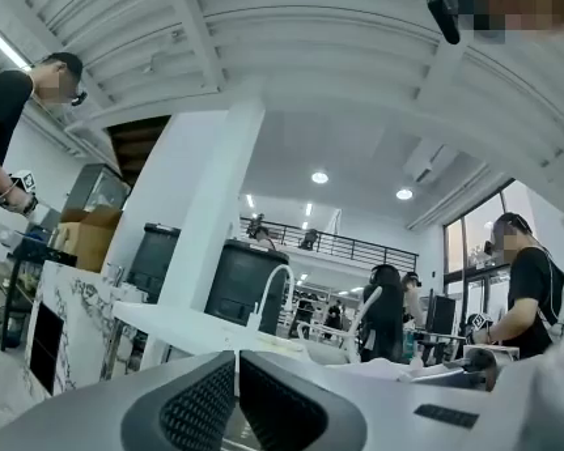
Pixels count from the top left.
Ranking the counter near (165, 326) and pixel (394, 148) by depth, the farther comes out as pixel (394, 148).
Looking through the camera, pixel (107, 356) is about 0.4 metres away.
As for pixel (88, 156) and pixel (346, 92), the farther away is pixel (88, 156).
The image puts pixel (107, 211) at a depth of 1.3 metres.
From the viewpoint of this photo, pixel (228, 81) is 1.8 metres away.
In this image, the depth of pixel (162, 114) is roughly 2.0 metres.
